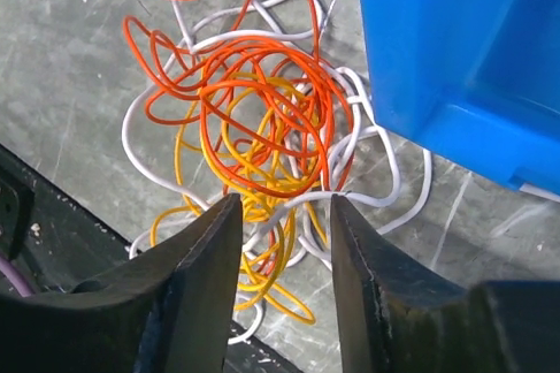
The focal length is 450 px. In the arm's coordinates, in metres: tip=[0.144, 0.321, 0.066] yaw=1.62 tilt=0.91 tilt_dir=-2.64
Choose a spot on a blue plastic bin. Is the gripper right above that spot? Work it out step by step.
Blue plastic bin: pixel (531, 30)
Going straight down, the gripper lands at: (328, 190)
Offset right in the image ~ 0.068 m
Offset up in the image ~ 0.059 m
Image right, in the arm's axes = (cos(yaw), sin(yaw)) = (cos(1.62), sin(1.62)) = (-0.049, 0.999)
Image up, in the arm's axes = (-sin(yaw), cos(yaw)) = (-0.999, -0.049)
Move = offset right * image right + offset up * image up = 0.068 * (-0.049, 0.999) + 0.059 * (-0.999, -0.049) = (-0.062, 0.065) m
Target = tip + move = (0.144, 0.321) + (-0.062, 0.065) = (0.082, 0.386) m
Length of the move = sqrt((-0.062)**2 + 0.065**2) = 0.090 m
Lined up (within 0.02 m)? 0.090 >= 0.02, so no
